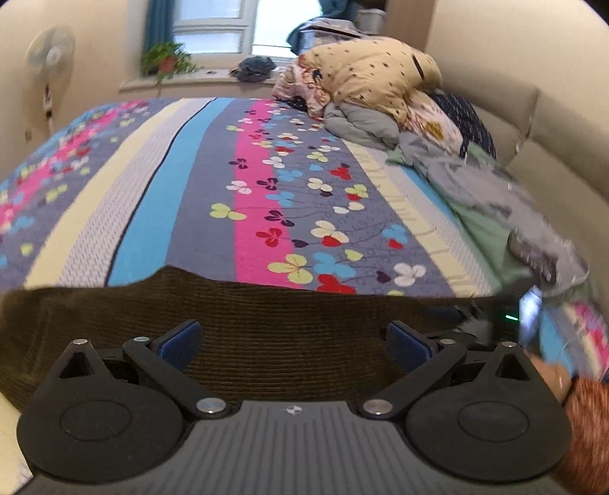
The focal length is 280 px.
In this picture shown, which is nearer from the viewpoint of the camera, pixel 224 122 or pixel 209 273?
pixel 209 273

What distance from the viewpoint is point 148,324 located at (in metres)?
0.326

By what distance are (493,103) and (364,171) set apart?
0.861 metres

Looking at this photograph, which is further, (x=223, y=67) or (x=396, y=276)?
(x=223, y=67)

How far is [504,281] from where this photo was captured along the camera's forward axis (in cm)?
51.1

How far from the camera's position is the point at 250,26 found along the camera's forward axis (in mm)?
1942

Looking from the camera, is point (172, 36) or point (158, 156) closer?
point (158, 156)

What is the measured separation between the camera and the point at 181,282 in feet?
1.228

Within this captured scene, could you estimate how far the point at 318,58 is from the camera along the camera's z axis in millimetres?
1081

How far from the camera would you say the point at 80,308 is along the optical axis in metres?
0.294

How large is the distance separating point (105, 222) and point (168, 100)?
1121 millimetres

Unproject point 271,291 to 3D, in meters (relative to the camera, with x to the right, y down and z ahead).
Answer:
(-0.038, 0.052, 0.413)

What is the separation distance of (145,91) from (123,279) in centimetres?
186.4

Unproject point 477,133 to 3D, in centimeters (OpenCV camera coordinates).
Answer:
(74.4, -50.2, 91.7)

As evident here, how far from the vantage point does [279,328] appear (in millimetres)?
370

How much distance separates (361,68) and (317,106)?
1.000 ft

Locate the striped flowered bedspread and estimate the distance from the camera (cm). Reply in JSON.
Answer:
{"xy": [213, 182], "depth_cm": 65.3}

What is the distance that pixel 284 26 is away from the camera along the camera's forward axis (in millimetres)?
2009
